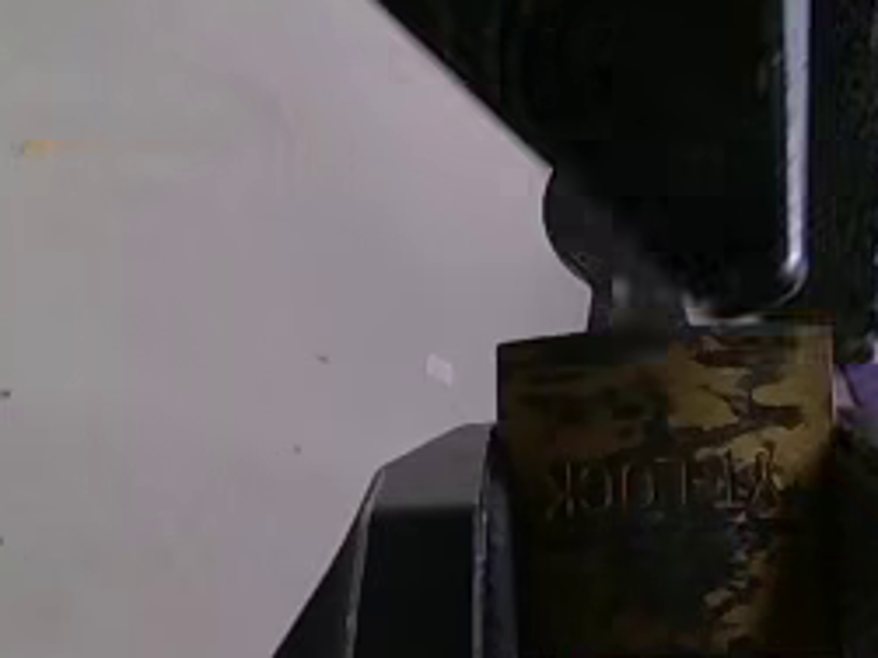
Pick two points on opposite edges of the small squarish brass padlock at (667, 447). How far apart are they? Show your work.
Actual size ≈ 2.1 cm
Edges: (664, 336), (673, 654)
Apparent size = √((673 − 664)² + (654 − 336)²) = 318 px
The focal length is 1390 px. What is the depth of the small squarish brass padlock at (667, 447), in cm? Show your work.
Distance from the camera = focal length × actual size / apparent size = 1390 × 2.1 / 318 = 9.2 cm
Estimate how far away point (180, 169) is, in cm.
23.4
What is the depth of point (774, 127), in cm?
8.6
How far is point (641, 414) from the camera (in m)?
0.094
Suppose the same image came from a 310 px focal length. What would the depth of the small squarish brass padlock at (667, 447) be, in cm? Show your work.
Distance from the camera = focal length × actual size / apparent size = 310 × 2.1 / 318 = 2.0 cm
